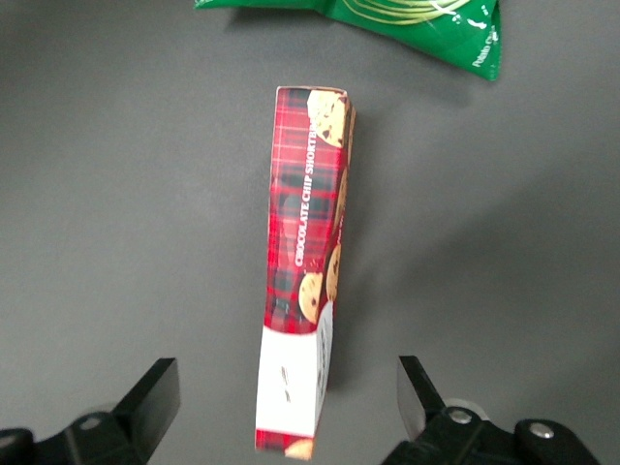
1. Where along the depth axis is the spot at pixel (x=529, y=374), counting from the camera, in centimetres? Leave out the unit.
30.8
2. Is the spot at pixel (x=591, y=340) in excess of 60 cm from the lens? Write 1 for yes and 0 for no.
0
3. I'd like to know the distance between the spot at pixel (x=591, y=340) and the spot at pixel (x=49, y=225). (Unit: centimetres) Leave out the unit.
46.7
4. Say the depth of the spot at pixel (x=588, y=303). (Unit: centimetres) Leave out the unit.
29.3
